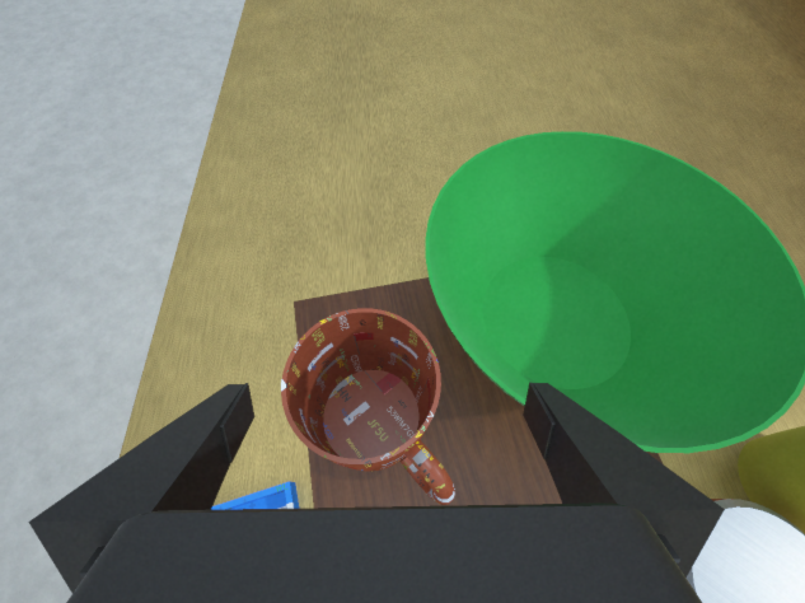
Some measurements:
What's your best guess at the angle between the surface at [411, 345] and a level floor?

89°

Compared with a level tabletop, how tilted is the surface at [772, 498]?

86°

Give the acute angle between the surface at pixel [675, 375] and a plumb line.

34°

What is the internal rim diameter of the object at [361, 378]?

0.069 m

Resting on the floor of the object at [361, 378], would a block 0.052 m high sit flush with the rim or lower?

Yes

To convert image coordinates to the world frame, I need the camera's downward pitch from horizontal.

61°

